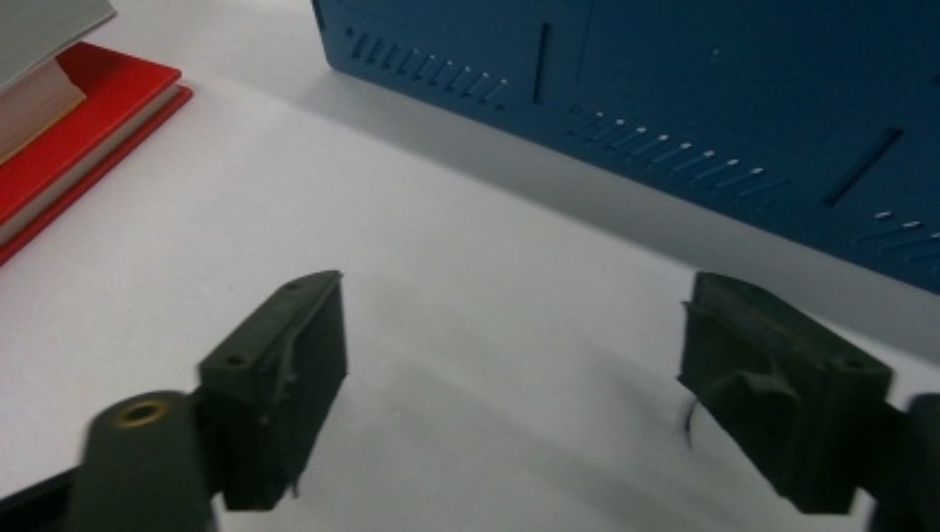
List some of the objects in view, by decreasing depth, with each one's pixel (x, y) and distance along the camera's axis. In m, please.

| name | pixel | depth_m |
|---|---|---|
| red book | [127, 98] | 0.155 |
| white book | [43, 96] | 0.142 |
| blue plastic basket | [816, 125] | 0.111 |

